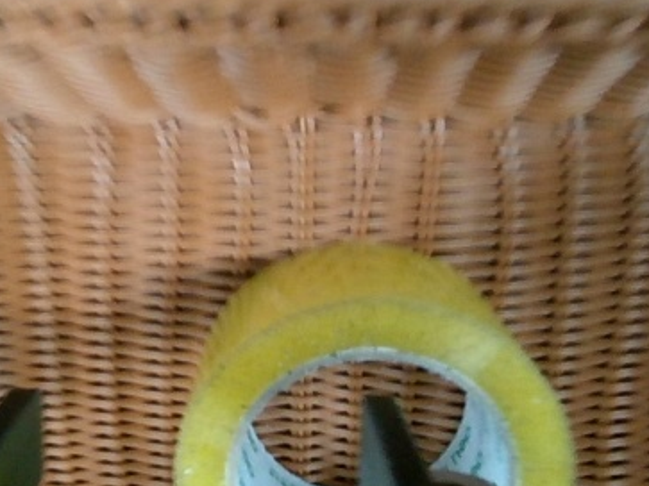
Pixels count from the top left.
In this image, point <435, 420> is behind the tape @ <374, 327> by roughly 3 inches.
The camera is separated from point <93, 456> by 10 inches.
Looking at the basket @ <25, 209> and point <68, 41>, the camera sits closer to point <68, 41>.
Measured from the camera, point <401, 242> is 9 inches away.
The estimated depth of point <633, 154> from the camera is 9 inches.
